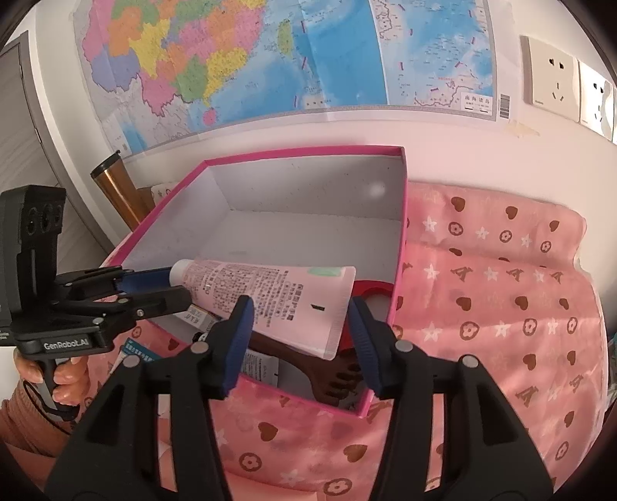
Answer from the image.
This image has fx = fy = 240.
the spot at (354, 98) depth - 229 millimeters
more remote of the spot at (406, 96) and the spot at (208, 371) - the spot at (406, 96)
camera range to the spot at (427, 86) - 183 millimeters
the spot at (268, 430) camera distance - 157 millimeters
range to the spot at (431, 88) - 182 millimeters
